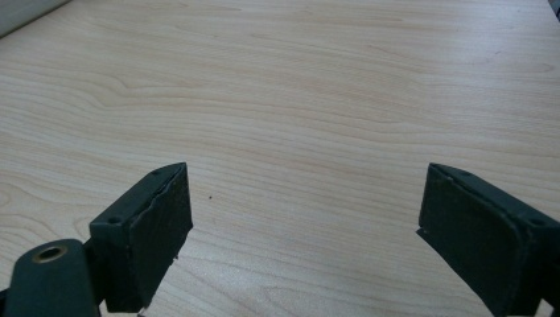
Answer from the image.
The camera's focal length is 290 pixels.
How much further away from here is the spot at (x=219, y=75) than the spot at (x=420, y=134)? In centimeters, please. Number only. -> 5.9
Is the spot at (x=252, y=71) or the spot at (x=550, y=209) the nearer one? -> spot at (x=550, y=209)
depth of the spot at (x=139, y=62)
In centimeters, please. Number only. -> 27.0
